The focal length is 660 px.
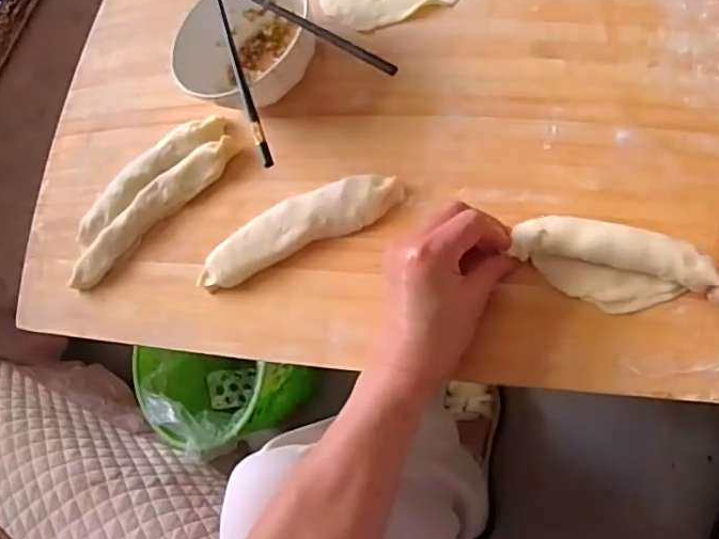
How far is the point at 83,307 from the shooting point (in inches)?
23.91

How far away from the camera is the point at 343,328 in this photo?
20.13 inches

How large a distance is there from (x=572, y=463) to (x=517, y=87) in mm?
588

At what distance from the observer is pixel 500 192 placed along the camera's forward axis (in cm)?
48.0

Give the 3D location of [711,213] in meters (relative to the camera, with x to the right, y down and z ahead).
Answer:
(0.249, -0.045, 0.424)

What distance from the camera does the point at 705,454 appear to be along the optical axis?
2.543ft

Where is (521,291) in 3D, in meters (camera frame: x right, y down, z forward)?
(0.114, 0.015, 0.454)

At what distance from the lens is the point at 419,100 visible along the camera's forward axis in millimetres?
524

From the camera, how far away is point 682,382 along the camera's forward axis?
40.4cm

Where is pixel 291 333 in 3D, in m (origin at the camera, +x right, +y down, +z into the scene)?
(-0.055, 0.049, 0.524)

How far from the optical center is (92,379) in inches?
39.26

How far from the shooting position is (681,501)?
777 mm

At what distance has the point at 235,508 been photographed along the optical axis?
444 millimetres

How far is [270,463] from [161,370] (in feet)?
1.47
